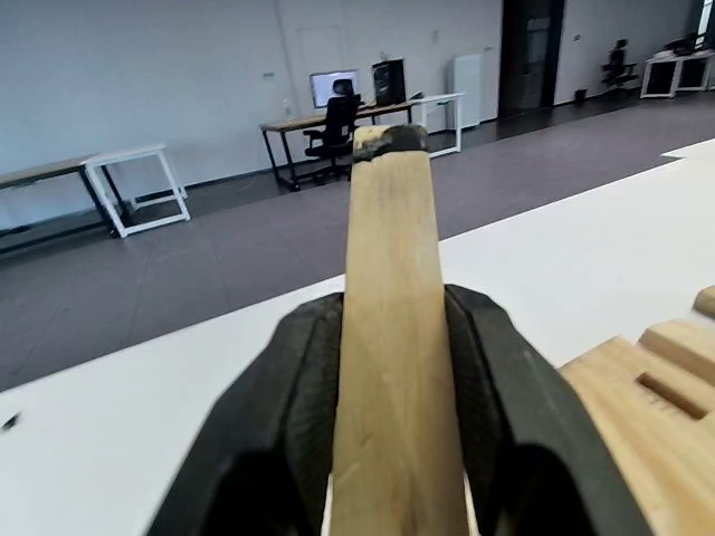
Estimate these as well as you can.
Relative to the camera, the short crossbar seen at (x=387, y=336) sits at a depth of 0.09 meters.
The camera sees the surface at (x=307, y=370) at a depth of 0.07 meters.
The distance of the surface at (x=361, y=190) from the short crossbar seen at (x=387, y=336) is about 0.05 meters.
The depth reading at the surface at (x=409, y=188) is 0.11 meters.
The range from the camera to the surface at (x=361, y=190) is 0.11 meters.
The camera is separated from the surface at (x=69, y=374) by 0.35 meters.
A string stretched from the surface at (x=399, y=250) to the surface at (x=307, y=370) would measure 0.05 meters.
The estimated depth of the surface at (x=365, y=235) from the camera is 0.10 meters.
